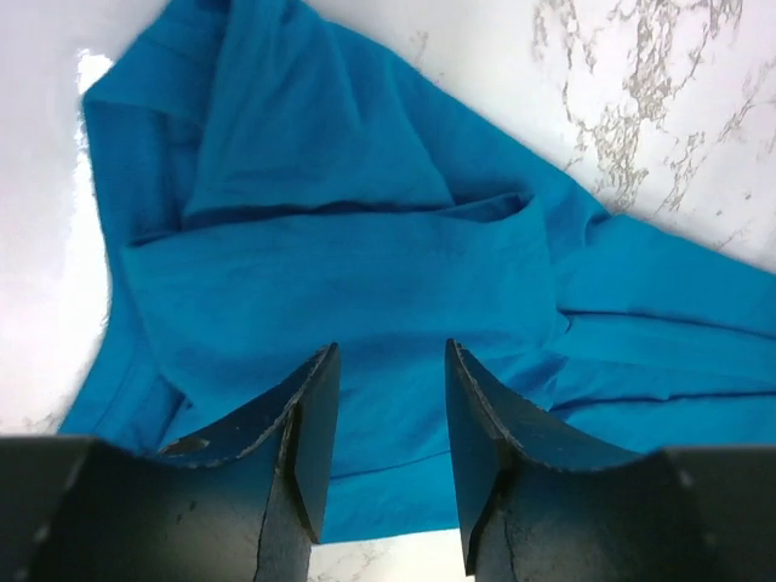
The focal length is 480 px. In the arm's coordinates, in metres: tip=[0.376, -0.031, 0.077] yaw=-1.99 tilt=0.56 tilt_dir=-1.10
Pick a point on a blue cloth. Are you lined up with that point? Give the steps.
Blue cloth: pixel (300, 199)
Where the gripper would land: (341, 285)
Error right in the picture ≈ -0.017 m
Error up in the picture ≈ 0.040 m
Picture right, in the arm's axes = (cos(yaw), sin(yaw)) = (cos(-1.99), sin(-1.99)) = (-0.407, -0.913)
Picture up, in the arm's axes = (-sin(yaw), cos(yaw)) = (0.913, -0.407)
Move = error right × picture right + error up × picture up = -0.017 × (-0.407, -0.913) + 0.040 × (0.913, -0.407) = (0.043, -0.001) m
New position = tip + move = (0.376, -0.031) + (0.043, -0.001) = (0.419, -0.032) m
Distance to move = √(0.043² + (-0.001)²) = 0.043 m
Lined up (within 0.02 m)? 0.043 ≥ 0.02, so no
